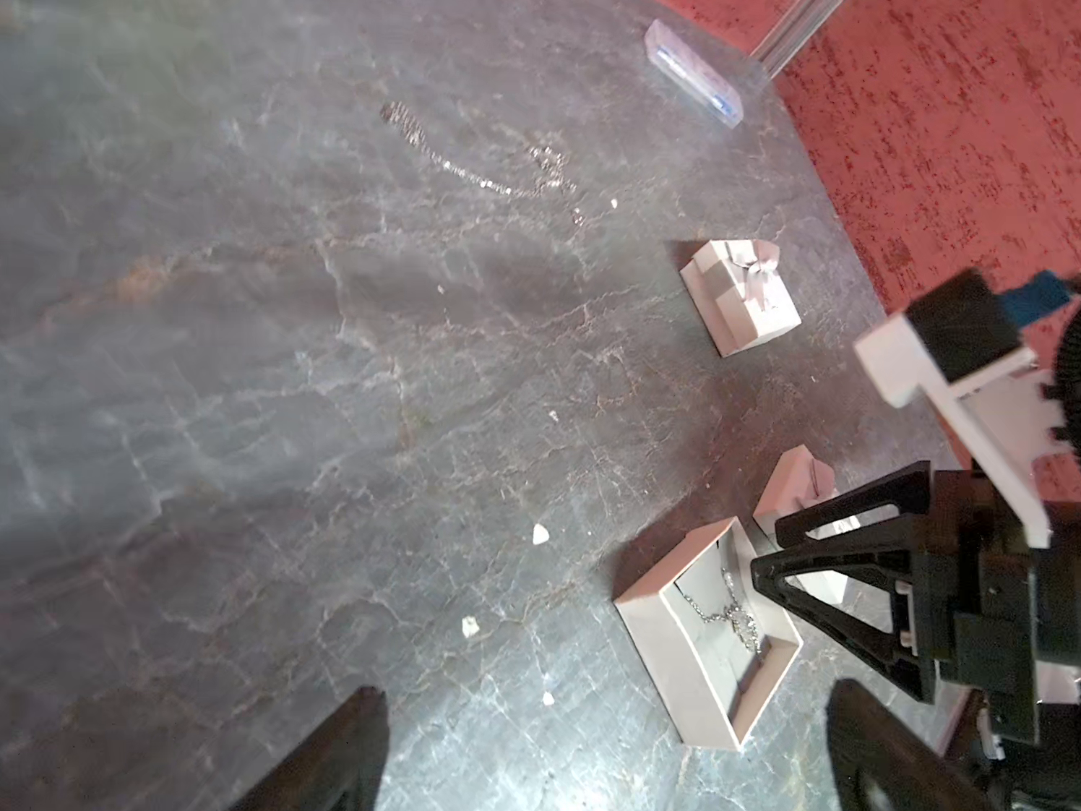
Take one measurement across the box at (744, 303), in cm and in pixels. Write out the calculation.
Real span ≈ 7.7 cm
Edges: (713, 240), (763, 342)
Apparent span = √((763 - 713)² + (342 - 240)²) = 114 px
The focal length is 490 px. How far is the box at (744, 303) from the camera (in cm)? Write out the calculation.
Depth = focal length × real span / apparent span = 490 × 7.7 / 114 = 33.1 cm
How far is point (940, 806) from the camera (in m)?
0.07
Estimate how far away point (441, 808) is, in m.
0.17
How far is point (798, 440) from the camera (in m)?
0.39
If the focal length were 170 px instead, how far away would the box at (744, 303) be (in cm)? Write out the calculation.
Depth = focal length × real span / apparent span = 170 × 7.7 / 114 = 11.5 cm
